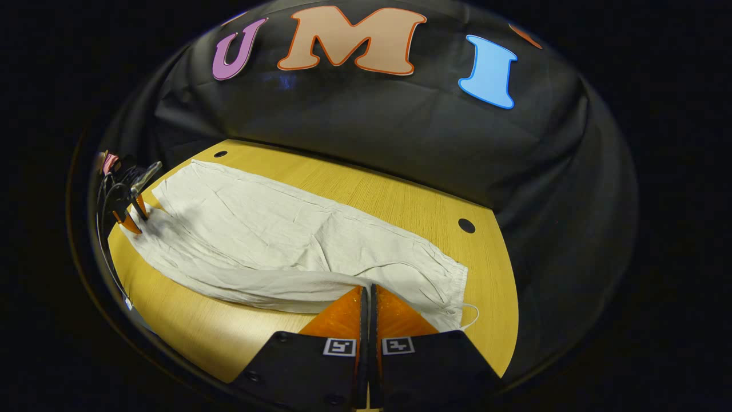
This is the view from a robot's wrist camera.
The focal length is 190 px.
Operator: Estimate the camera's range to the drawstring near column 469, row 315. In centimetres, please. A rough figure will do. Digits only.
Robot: 23
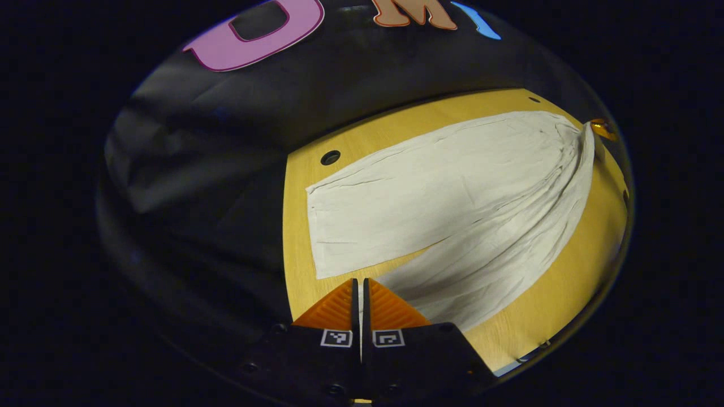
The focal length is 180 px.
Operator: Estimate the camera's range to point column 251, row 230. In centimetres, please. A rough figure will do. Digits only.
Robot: 55
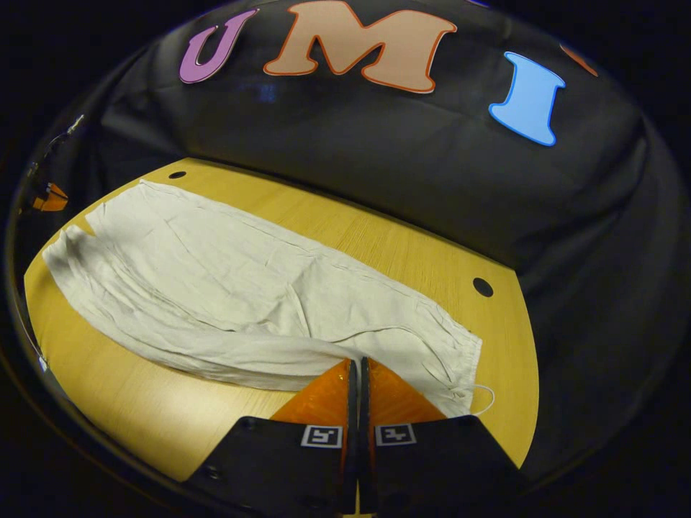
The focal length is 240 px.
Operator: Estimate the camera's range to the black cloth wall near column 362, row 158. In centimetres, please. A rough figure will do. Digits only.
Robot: 43
